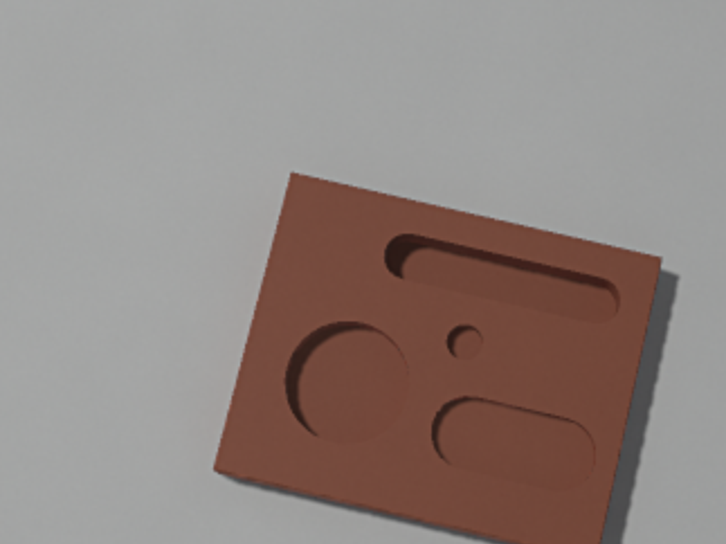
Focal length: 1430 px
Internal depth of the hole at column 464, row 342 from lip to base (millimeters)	4 mm
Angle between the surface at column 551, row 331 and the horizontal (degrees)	0 deg
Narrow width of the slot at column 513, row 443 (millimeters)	22 mm
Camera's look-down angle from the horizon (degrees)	76 deg
